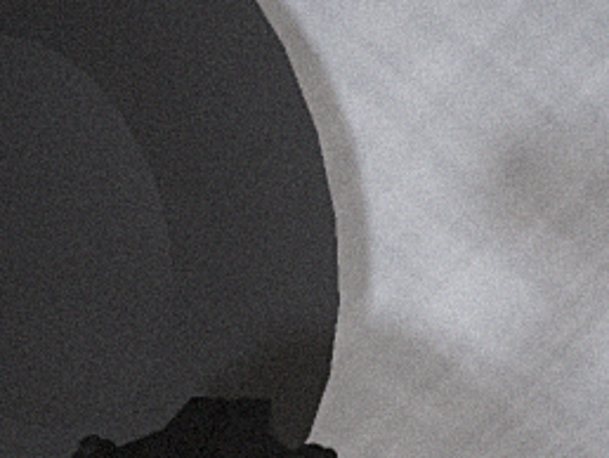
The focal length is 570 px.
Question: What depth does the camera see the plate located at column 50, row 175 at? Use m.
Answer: 0.14

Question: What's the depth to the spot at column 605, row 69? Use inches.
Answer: 5

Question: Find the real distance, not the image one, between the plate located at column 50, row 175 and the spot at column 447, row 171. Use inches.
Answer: 4

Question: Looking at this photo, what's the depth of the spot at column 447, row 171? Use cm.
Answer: 13

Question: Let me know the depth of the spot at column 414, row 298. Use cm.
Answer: 14

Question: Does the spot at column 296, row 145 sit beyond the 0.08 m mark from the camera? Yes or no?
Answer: Yes.

